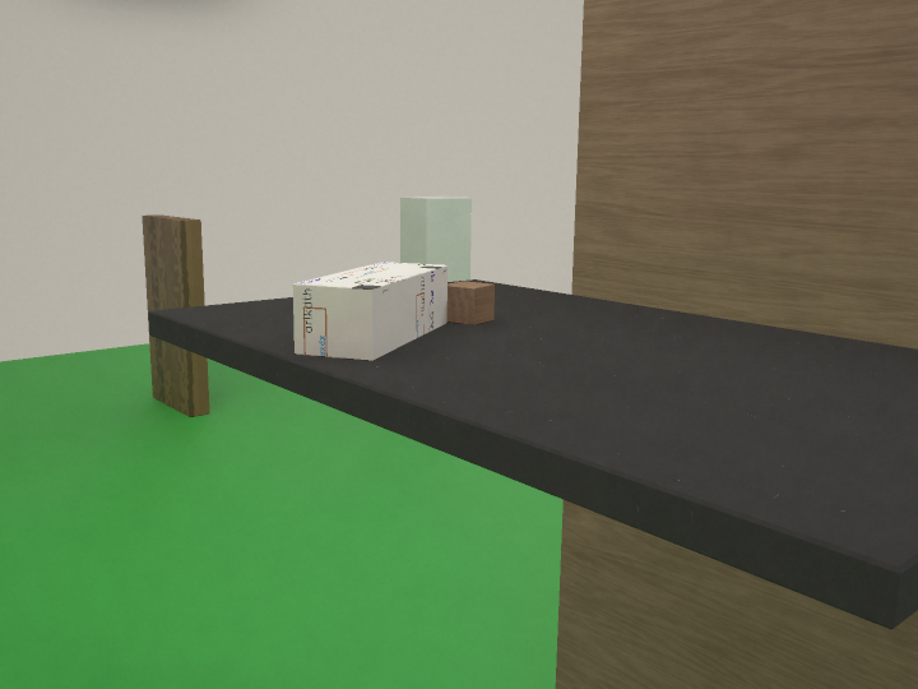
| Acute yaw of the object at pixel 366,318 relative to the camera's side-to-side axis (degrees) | 72 deg |
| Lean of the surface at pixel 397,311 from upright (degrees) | 0 deg |
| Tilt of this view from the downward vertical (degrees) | 78 deg |
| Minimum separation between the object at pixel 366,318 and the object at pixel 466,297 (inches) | 0.3 in |
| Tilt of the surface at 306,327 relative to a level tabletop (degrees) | 90 deg |
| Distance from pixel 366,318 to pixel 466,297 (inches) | 8.1 in |
